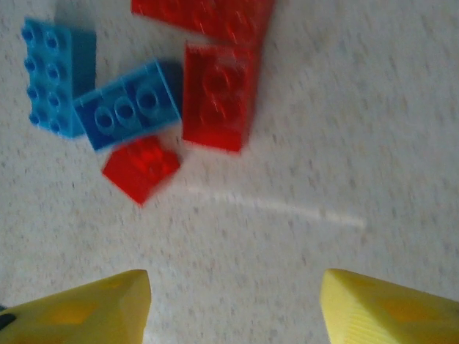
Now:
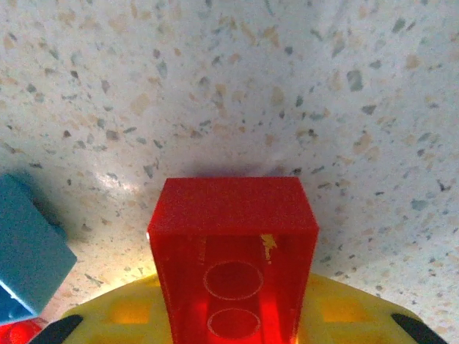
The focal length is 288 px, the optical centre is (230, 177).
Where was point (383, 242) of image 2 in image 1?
[377, 17]
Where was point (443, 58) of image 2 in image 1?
out of view
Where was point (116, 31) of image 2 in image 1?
out of view
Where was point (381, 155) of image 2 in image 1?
out of view
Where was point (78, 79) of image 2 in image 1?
out of view
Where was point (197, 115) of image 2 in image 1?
out of view
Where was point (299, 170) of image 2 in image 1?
out of view
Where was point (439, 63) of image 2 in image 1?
out of view
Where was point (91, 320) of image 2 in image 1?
on the gripper
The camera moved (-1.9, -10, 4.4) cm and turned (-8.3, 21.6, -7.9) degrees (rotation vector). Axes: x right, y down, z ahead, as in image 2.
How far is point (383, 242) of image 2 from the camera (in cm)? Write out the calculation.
Match in image 1: (377, 17)
Lens distortion: small
Without the rotation = (377, 17) rotated by (8.3, -21.6, 7.9) degrees = (286, -3)
Parallax in y = -3 − 242 = -245 px
Pixels from centre = -3 − 177 = -180 px
Depth = (focal length × move down − pixels from centre × move ahead) ÷ parallax = (288 × (-10) − (-180) × 4.4) ÷ (-245) = (-2880 − (-792)) ÷ (-245) = -2088 ÷ (-245) = 8.5 cm
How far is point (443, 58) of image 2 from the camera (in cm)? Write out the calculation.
Match in image 1: out of view, so can't triangulate
Depth ≈ 6.0 cm
